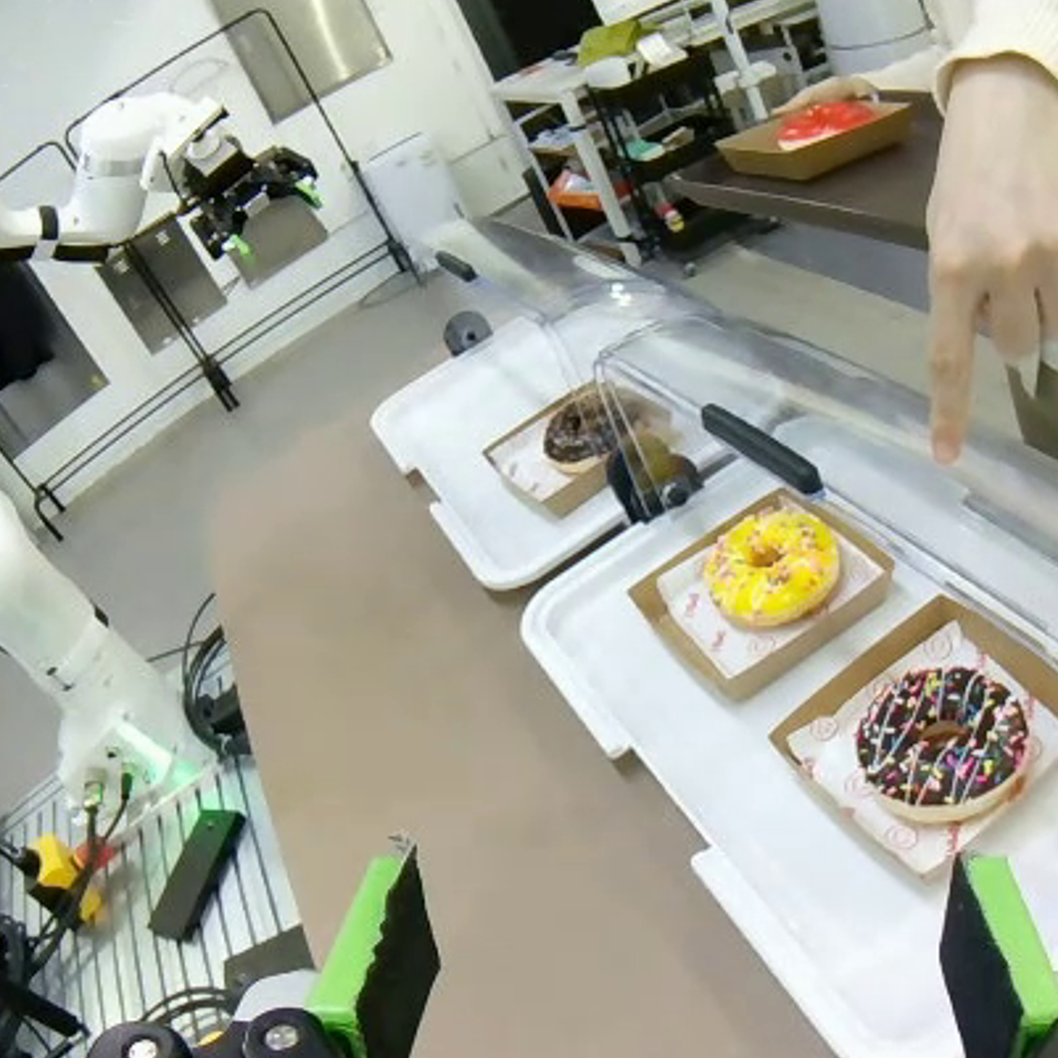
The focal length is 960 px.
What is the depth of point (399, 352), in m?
3.35
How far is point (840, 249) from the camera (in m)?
2.89
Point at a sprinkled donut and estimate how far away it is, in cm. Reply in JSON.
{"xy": [943, 740], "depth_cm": 49.0}
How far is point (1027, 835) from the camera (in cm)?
45.5
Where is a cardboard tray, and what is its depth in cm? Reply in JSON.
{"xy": [645, 592], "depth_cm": 67.1}
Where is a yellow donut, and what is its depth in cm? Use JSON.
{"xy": [774, 568], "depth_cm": 62.4}
